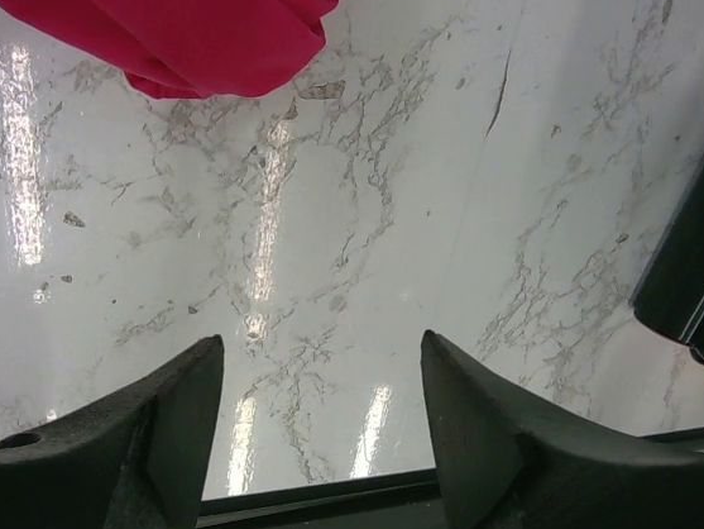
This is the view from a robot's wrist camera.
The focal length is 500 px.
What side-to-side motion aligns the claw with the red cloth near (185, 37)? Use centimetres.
5.2cm left

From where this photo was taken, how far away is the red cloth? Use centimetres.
approx. 18.8cm

